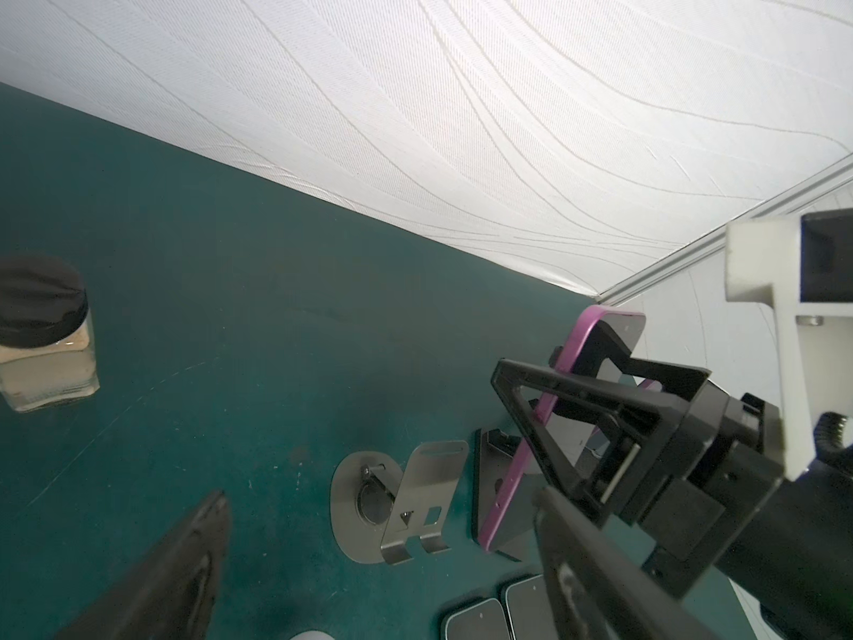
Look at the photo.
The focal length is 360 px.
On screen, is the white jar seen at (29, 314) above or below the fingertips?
above
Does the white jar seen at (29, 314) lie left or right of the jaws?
left
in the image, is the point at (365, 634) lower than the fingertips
yes
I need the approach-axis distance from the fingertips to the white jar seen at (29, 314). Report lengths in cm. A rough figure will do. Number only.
9
